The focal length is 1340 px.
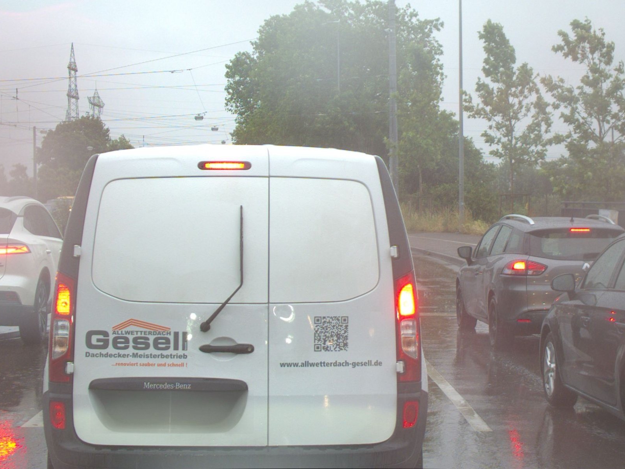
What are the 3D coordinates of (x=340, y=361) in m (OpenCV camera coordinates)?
(0.12, 0.55, 5.79)

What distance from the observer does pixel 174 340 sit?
577cm

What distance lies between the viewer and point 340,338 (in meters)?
5.78

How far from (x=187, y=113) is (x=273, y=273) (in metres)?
0.78

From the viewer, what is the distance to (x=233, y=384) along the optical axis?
18.9 feet

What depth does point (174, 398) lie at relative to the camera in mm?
5760

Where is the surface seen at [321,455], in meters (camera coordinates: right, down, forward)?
(0.04, 0.95, 5.79)

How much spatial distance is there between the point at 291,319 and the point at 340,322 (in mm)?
212

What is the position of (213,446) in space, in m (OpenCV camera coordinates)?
(-0.42, 0.90, 5.74)

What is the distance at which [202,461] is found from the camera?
5.72 metres

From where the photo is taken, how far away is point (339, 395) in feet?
19.0

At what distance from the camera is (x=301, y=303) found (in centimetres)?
578

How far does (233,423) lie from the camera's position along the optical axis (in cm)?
575

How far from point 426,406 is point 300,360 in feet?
1.92

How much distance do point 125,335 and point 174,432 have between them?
468 millimetres

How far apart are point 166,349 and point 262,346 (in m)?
0.42

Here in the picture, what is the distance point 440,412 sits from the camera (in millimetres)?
5798

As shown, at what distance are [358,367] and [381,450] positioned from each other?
14.4 inches
